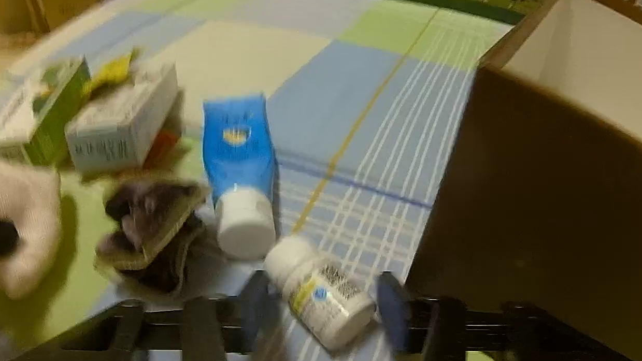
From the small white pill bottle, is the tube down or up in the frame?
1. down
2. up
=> 2
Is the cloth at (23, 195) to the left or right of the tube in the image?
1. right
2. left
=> 2
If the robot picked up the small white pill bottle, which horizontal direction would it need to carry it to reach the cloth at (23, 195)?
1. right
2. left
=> 2
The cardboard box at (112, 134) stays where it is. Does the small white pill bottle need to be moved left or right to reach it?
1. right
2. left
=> 2
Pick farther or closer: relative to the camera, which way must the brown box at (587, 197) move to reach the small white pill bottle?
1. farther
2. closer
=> 1
